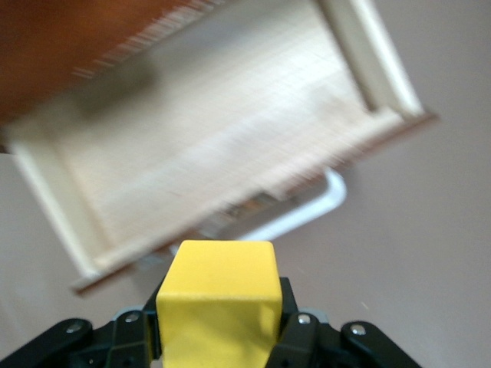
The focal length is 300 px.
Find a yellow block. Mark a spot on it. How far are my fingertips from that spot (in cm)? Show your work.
Where the fingertips would meet: pixel (227, 293), depth ≈ 16.4 cm
Yellow block: pixel (219, 298), depth ≈ 11.6 cm
Forward = object depth − fingertip depth = 11.6 − 16.4 = -4.8 cm
Right of the fingertips ≈ 0.0 cm
Down from the fingertips ≈ -1.5 cm
Total distance = √(forward² + right² + down²) = √((-4.8)² + 0.0² + (-1.5)²) = 5.0 cm
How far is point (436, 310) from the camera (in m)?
0.417
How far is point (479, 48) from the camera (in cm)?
39.9
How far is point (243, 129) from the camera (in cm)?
29.3
